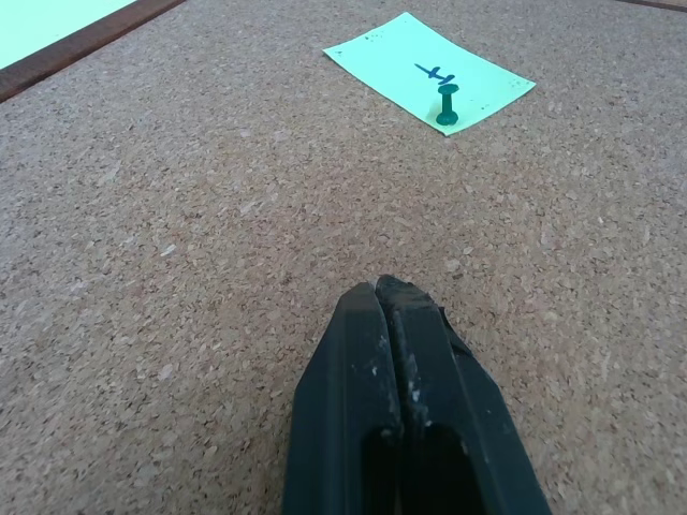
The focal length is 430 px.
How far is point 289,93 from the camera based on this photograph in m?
0.162

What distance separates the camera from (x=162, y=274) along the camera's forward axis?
0.112 m

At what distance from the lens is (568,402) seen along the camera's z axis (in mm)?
90

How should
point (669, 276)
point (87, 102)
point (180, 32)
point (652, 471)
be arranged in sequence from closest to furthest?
point (652, 471) → point (669, 276) → point (87, 102) → point (180, 32)

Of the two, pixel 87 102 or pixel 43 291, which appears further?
pixel 87 102

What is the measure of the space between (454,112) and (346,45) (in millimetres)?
65

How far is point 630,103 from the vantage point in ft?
0.508

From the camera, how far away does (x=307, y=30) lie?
194 mm

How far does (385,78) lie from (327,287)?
0.331ft

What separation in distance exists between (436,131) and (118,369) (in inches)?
4.74

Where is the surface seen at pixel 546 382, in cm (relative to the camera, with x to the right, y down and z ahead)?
(4.5, 2.7, 9.2)

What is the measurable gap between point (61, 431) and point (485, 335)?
3.76 inches

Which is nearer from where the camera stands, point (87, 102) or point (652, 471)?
point (652, 471)

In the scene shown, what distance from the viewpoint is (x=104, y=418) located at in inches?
3.53

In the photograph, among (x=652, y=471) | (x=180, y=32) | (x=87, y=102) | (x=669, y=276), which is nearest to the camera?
(x=652, y=471)

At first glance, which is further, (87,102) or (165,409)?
(87,102)

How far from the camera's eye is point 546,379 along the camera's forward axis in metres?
0.093

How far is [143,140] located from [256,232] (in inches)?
2.46

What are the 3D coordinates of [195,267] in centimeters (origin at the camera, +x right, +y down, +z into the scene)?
(-3.9, 0.2, 11.3)

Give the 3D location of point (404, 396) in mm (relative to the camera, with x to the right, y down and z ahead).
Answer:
(9, 20, 61)

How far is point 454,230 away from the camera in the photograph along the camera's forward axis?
119 millimetres

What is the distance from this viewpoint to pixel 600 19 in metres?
0.195
